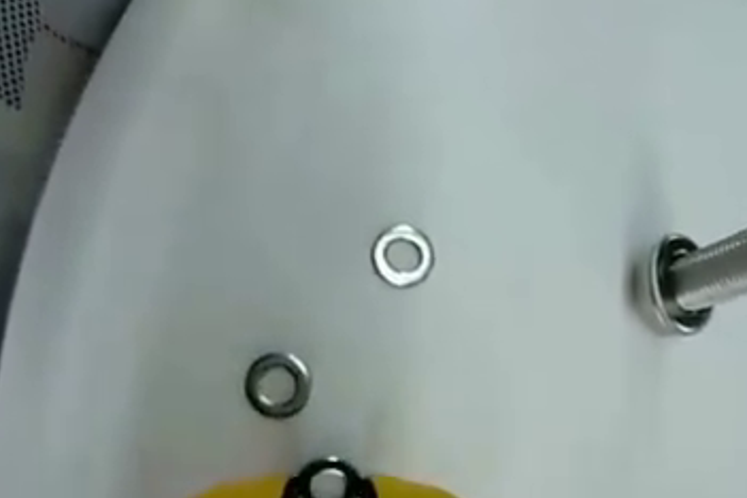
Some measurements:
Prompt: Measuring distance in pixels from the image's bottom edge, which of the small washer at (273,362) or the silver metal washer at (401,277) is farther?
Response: the silver metal washer

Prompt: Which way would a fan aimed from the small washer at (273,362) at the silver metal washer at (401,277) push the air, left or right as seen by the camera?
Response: right

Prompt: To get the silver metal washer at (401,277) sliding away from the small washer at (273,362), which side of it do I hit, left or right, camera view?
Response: left

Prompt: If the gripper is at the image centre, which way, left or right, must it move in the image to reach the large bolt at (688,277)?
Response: right

